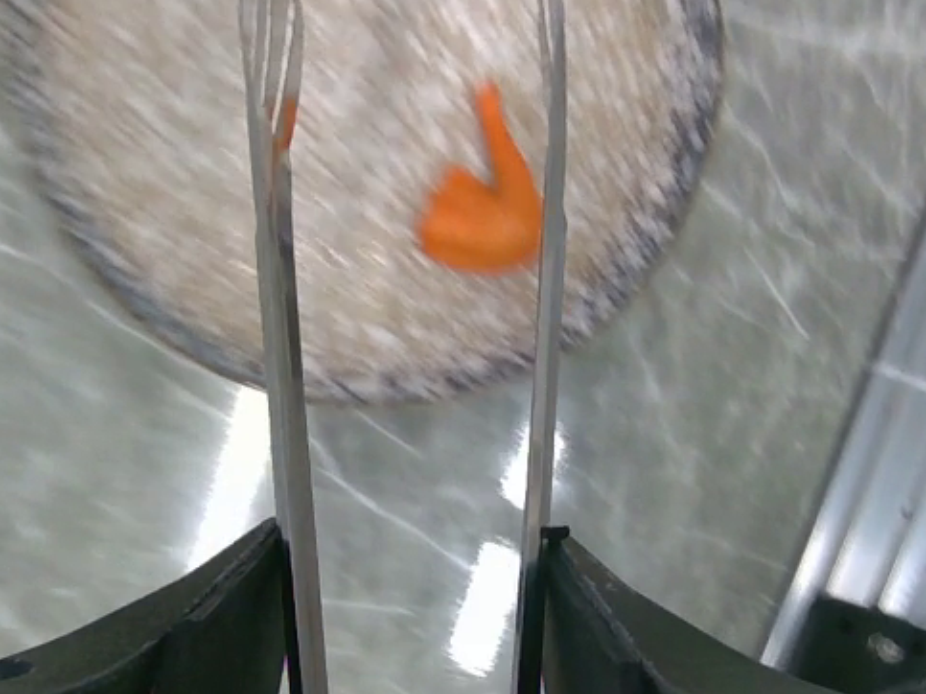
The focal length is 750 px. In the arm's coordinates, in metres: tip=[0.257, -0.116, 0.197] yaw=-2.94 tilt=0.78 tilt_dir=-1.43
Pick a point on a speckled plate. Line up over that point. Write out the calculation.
Speckled plate: at (127, 89)
Where the gripper would land: (408, 447)
Gap right in the picture ~ -0.112 m
Gap up in the picture ~ 0.142 m
Picture right, in the arm's axes = (cos(yaw), sin(yaw)) = (cos(-2.94), sin(-2.94)) = (-0.980, -0.200)
Picture up, in the arm's axes = (-sin(yaw), cos(yaw)) = (0.200, -0.980)
Move = gap right * picture right + gap up * picture up = -0.112 * (-0.980, -0.200) + 0.142 * (0.200, -0.980) = (0.138, -0.117) m
Target = tip + move = (0.257, -0.116) + (0.138, -0.117) = (0.395, -0.233) m
Length of the move = sqrt(0.138**2 + (-0.117)**2) = 0.181 m
Lined up to begin with (within 0.02 m)? 0.181 >= 0.02, so no
